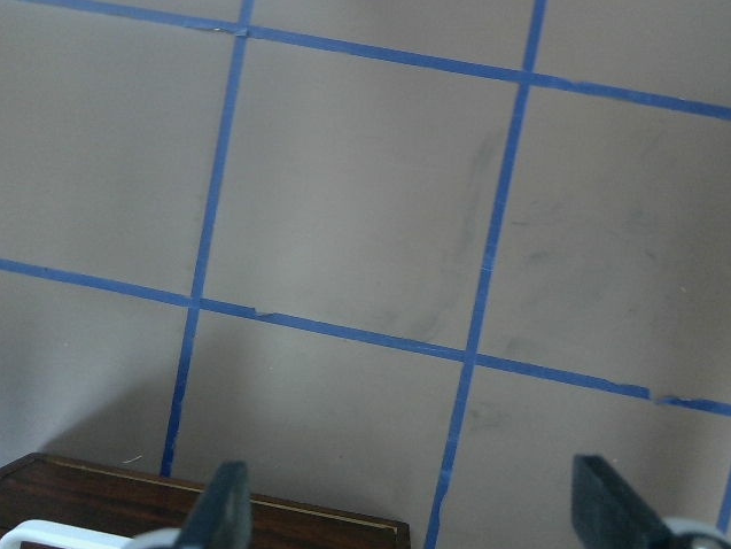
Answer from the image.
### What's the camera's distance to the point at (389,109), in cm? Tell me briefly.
The camera is 44.9 cm from the point at (389,109).

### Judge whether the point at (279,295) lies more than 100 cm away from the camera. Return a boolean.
False

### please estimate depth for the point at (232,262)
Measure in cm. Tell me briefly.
46.6 cm from the camera.

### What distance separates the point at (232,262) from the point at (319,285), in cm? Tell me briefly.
My estimate is 7.9 cm.

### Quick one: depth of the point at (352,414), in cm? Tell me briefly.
I'd estimate 46.6 cm.

